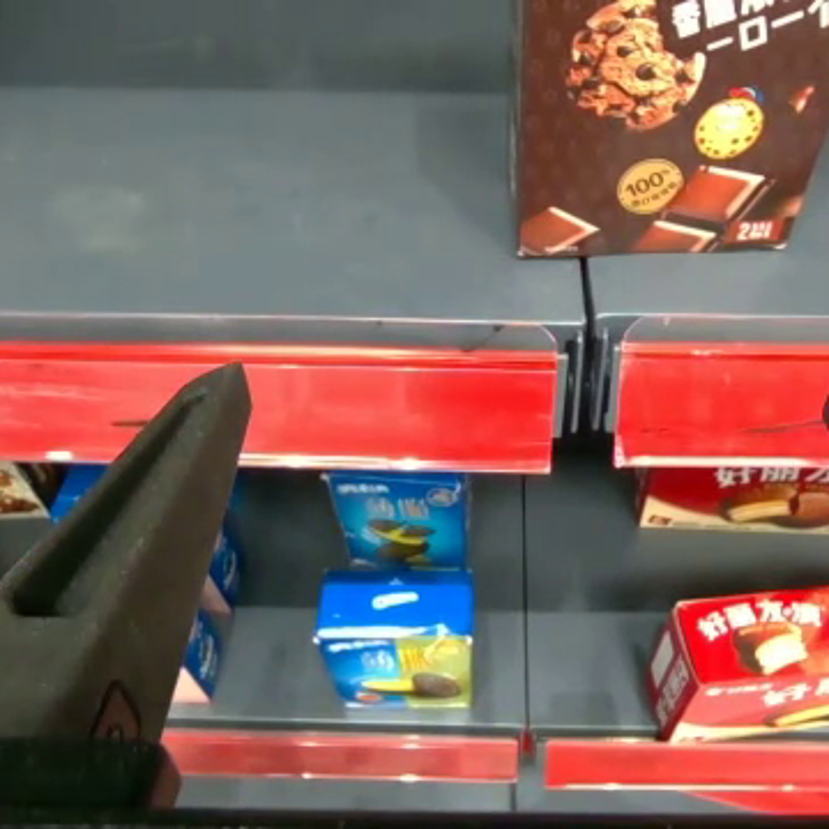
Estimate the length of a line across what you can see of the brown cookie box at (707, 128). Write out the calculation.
Actual size: about 9.7 cm
Endpoints: (514, 128), (827, 128)
Apparent size = 827 - 514 = 313 px
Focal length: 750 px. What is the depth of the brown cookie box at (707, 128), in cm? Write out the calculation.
Depth = focal length * actual size / apparent size = 750 * 9.7 / 313 = 23.2 cm
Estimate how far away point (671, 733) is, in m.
0.556
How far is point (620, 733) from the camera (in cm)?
57.6
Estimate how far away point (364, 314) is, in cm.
24.1
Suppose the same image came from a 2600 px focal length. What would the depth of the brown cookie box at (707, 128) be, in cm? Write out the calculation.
Depth = focal length * actual size / apparent size = 2600 * 9.7 / 313 = 80.6 cm
